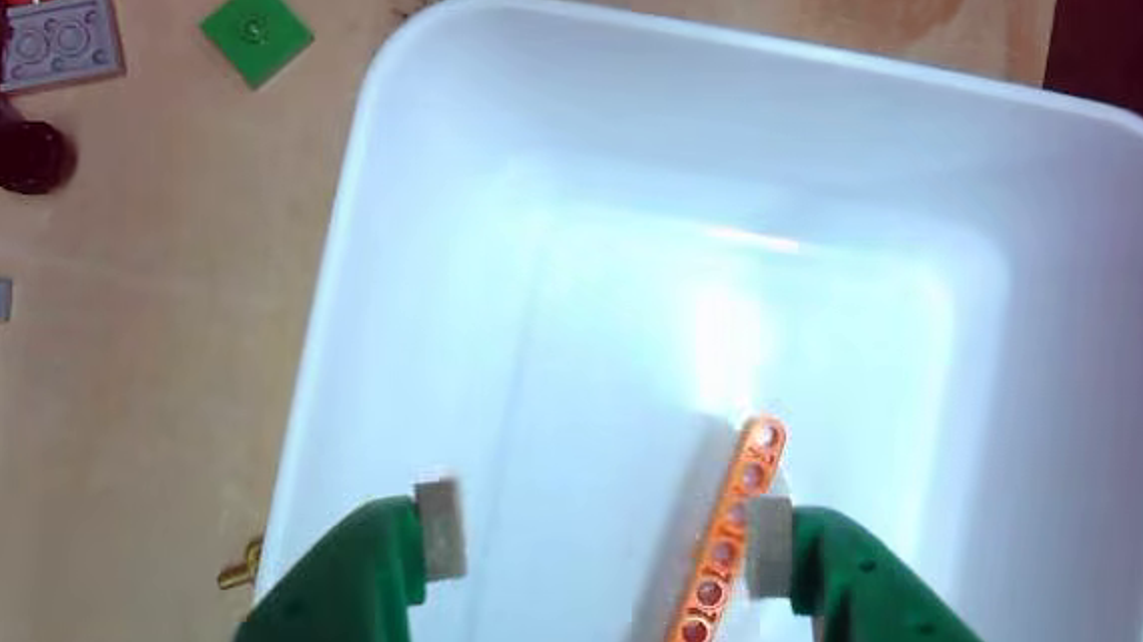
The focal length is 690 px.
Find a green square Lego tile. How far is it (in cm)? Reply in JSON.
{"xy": [257, 31], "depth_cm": 25.9}
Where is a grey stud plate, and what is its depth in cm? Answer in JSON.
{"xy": [65, 43], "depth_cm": 25.4}
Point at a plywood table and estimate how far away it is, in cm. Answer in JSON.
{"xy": [173, 253], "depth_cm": 25.6}
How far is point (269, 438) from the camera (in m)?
0.259
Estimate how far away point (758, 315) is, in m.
0.251
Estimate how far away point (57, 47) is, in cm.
25.4
